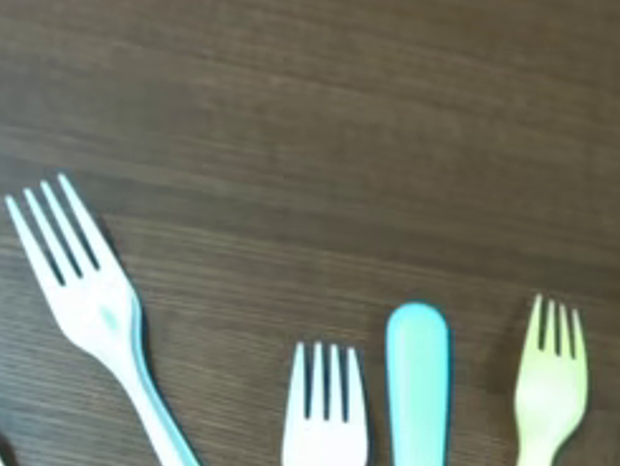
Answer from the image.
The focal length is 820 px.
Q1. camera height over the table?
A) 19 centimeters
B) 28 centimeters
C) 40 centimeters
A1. B

